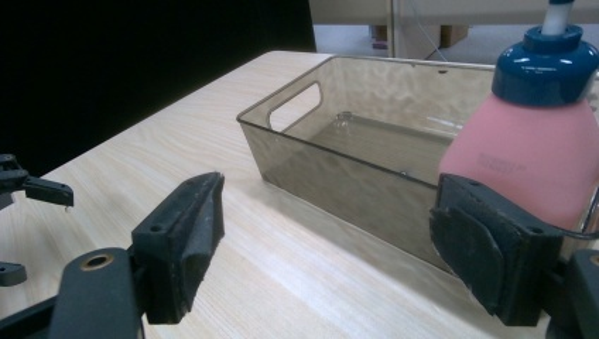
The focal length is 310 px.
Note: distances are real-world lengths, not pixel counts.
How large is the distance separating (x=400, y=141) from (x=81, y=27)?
92.6cm

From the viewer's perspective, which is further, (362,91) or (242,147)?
(242,147)

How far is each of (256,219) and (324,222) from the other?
2.59 inches

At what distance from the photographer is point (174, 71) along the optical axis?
1.088 meters

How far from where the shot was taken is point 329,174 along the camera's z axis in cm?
23.1

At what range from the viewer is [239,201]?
31.5 centimetres

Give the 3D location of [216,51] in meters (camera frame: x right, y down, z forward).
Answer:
(-0.333, -0.478, 1.241)

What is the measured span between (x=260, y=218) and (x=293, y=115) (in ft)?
0.613

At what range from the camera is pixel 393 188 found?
0.620 feet

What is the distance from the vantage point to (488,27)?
2147 millimetres

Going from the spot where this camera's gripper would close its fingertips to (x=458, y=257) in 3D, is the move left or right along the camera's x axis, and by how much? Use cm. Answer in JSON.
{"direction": "right", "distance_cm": 3.5}

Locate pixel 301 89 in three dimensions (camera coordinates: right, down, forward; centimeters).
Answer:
(0.3, -8.7, 33.5)

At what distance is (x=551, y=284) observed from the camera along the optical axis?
0.207ft

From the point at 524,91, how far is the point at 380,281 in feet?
0.476

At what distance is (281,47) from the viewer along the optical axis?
1.483 metres

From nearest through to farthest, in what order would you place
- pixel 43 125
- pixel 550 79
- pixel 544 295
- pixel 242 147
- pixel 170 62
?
pixel 544 295
pixel 550 79
pixel 242 147
pixel 43 125
pixel 170 62

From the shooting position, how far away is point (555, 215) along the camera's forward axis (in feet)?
0.477

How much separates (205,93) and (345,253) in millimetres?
443

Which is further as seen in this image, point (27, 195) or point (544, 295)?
point (27, 195)

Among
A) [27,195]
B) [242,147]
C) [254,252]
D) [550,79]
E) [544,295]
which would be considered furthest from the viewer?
[242,147]

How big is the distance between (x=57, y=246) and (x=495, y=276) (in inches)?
15.74

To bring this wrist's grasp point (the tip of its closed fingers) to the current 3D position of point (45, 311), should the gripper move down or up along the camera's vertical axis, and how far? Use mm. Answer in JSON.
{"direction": "down", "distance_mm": 19}

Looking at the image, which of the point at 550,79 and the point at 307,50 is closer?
the point at 550,79

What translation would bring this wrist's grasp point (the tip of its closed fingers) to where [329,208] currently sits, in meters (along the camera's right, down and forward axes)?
(0.018, 0.027, 0.154)

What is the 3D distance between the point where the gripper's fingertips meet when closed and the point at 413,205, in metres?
0.097

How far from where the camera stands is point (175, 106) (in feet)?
1.815

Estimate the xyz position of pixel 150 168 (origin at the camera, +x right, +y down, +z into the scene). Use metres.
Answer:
(-0.196, -0.001, 0.405)
